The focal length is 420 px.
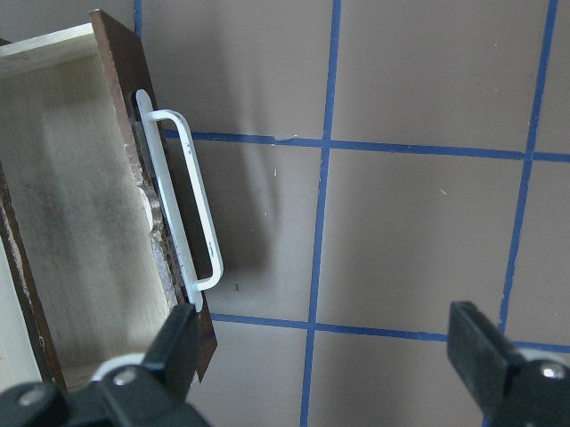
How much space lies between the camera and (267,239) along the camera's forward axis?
1.729 ft

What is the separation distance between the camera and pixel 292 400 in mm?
560

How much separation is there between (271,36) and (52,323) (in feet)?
1.294

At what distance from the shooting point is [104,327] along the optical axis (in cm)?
42.7

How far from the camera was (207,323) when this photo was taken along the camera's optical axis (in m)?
0.418

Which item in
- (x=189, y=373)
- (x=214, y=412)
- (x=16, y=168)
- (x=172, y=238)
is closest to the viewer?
(x=189, y=373)

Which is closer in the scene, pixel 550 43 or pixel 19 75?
pixel 19 75

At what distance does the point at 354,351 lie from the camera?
1.774 feet

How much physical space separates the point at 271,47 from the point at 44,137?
26.2 centimetres

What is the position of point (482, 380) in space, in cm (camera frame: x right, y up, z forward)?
(5.4, -4.8, 11.8)

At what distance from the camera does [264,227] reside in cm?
52.5

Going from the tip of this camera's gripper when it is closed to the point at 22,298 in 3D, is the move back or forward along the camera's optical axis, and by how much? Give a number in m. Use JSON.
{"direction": "forward", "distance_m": 0.176}

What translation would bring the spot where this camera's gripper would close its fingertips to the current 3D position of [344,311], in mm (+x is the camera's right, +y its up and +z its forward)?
(56, -90, 374)

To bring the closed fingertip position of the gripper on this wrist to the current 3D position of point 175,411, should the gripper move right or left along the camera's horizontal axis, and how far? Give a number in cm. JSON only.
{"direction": "left", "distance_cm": 3.4}

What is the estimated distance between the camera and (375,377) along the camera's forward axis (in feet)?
1.785

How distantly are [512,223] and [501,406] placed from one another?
46.4 centimetres

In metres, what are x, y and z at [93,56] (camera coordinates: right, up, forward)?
(-0.180, 0.142, 0.379)

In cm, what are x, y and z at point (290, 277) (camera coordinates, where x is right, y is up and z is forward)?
(-0.1, -8.4, 53.2)

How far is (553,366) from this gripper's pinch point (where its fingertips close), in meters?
0.079

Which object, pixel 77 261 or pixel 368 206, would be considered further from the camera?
pixel 368 206

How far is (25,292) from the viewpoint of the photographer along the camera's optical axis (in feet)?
1.107

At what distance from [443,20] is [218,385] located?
53.5cm

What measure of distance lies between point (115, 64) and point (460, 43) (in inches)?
14.40

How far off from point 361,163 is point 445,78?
0.134 m

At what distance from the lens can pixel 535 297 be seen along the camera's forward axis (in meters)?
0.508

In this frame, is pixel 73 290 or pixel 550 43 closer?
pixel 73 290

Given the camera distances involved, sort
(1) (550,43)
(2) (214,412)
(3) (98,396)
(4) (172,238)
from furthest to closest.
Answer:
(2) (214,412), (1) (550,43), (4) (172,238), (3) (98,396)
